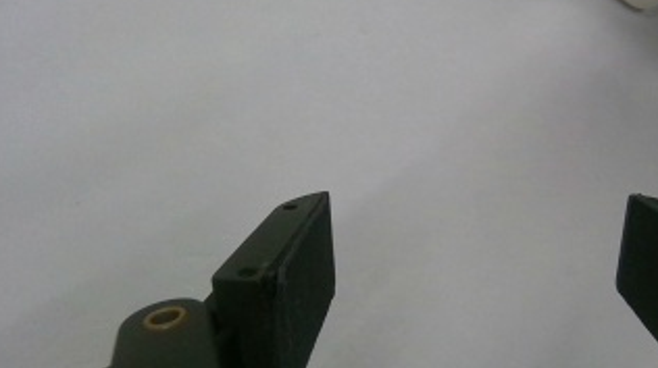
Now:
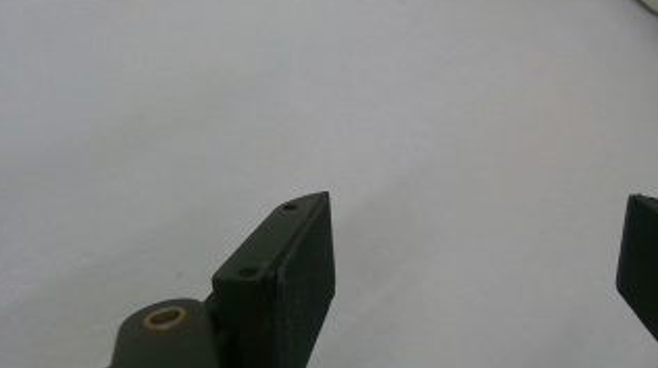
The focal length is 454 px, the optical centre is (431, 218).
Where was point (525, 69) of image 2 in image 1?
[500, 88]
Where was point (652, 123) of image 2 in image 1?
[639, 133]
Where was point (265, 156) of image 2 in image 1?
[217, 224]
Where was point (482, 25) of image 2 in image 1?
[450, 44]
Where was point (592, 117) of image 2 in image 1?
[574, 134]
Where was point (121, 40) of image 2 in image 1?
[49, 107]
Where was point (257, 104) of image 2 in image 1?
[205, 165]
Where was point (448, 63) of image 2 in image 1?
[416, 91]
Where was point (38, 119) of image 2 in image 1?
out of view
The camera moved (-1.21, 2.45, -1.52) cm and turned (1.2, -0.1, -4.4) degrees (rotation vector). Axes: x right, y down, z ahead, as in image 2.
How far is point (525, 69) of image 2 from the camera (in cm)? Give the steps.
Same point in image 1: (500, 88)
Lens distortion: small
Corrected for the turn = (500, 88) rotated by (-1.2, 0.1, 4.4) degrees = (510, 104)
Shift in y = 104 - 69 = 35 px
Pixels from centre = 104 - 218 = -114 px
Depth = (focal length * move down - pixels from centre * move ahead) / shift = (454 * 2.45 - (-114) * (-1.52)) / 35 = (1112.3 - 173.28) / 35 = 939.02 / 35 = 26.8 cm
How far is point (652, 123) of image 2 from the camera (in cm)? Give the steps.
Same point in image 1: (639, 133)
Lens distortion: small
Corrected for the turn = (639, 133) rotated by (-1.2, 0.1, 4.4) degrees = (645, 159)
Shift in y = 159 - 123 = 36 px
Pixels from centre = 159 - 218 = -59 px
Depth = (focal length * move down - pixels from centre * move ahead) / shift = (454 * 2.45 - (-59) * (-1.52)) / 36 = (1112.3 - 89.68) / 36 = 1022.62 / 36 = 28.4 cm
